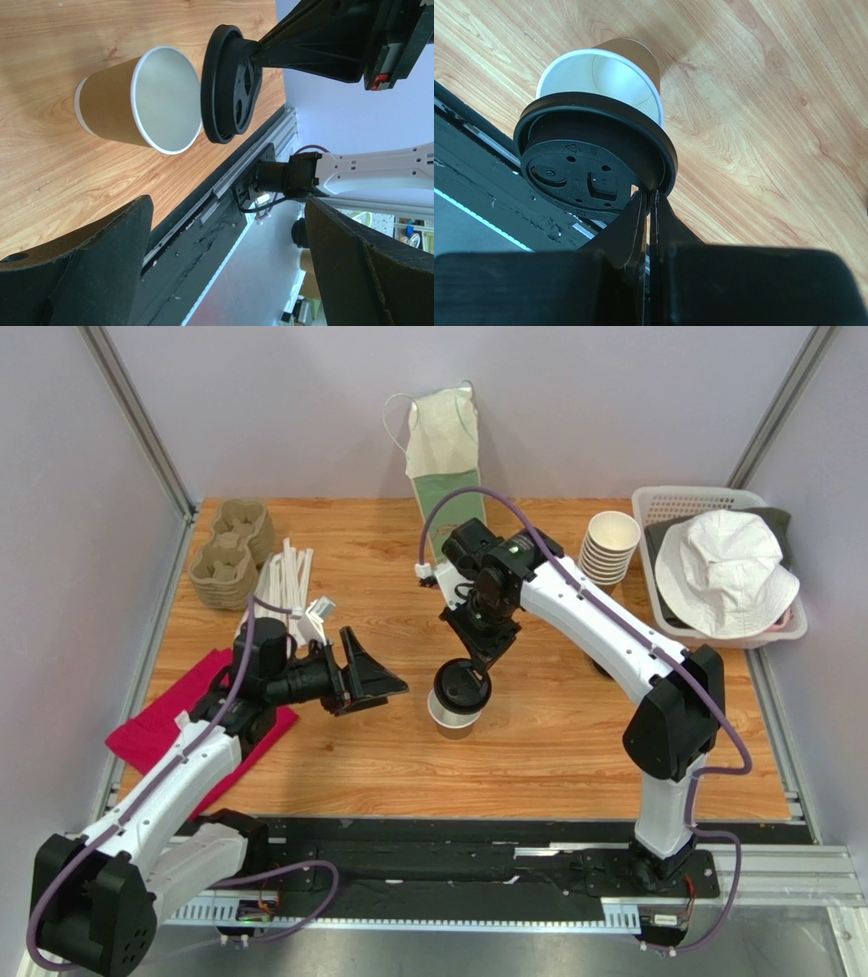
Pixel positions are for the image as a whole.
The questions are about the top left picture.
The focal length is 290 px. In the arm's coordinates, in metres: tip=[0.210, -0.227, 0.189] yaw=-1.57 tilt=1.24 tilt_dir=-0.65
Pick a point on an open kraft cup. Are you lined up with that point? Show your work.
Open kraft cup: at (133, 102)
Going straight down, the gripper lands at: (36, 184)
Gap right in the image ≈ 0.019 m
Gap up in the image ≈ 0.063 m
Image right, in the arm's axes = (cos(yaw), sin(yaw)) = (cos(-1.57), sin(-1.57)) = (0.001, -1.000)
Image up, in the arm's axes = (-sin(yaw), cos(yaw)) = (1.000, 0.001)
Move = gap right · image right + gap up · image up = 0.019 · (0.001, -1.000) + 0.063 · (1.000, 0.001) = (0.063, -0.019) m
New position = tip + move = (0.210, -0.227) + (0.063, -0.019) = (0.273, -0.246) m
Length of the move = √(0.063² + (-0.019)²) = 0.066 m
Lined up (within 0.02 m)? 0.066 ≥ 0.02, so no
